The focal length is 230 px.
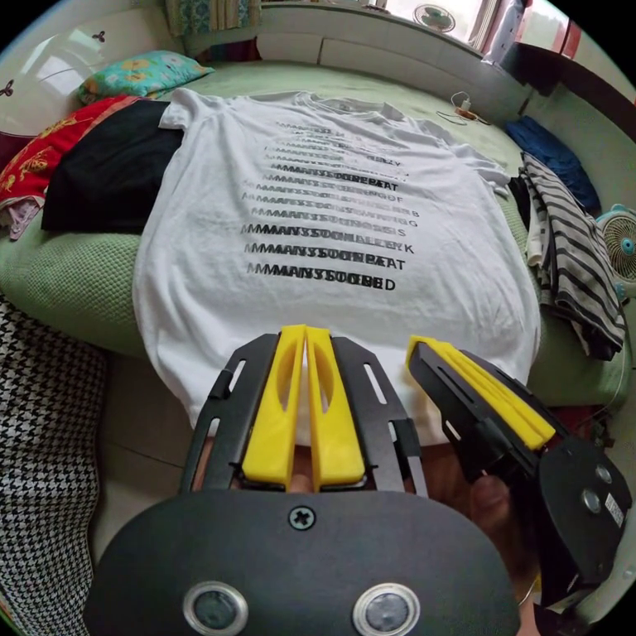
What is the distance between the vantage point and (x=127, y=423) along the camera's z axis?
49.0cm

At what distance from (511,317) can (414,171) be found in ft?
0.90

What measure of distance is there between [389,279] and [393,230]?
7.4 cm

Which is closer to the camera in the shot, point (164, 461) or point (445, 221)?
point (445, 221)

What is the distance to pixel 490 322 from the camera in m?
0.23

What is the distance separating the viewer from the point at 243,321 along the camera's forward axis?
212mm

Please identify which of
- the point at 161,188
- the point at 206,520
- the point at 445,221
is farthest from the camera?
the point at 445,221

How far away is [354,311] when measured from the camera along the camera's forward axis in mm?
224

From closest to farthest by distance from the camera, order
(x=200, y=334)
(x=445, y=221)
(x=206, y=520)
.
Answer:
1. (x=206, y=520)
2. (x=200, y=334)
3. (x=445, y=221)

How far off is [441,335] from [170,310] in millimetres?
282

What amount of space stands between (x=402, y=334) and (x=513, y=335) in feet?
0.53

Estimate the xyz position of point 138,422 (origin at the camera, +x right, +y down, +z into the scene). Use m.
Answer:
(-0.522, 0.292, 0.498)

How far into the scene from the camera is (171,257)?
22.1 centimetres

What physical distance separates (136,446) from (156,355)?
1.852 ft

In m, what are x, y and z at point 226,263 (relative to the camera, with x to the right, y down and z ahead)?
(-0.094, -0.058, 0.226)

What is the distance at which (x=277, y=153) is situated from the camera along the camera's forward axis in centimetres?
30.8

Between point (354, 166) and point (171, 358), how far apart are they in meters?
0.36

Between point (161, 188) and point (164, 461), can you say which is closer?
point (161, 188)

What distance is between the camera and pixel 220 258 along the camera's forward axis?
22.8cm

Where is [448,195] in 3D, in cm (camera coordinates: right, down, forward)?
(21.0, -20.0, 31.4)

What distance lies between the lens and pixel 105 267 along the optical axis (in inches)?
8.50

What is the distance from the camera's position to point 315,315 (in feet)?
0.72
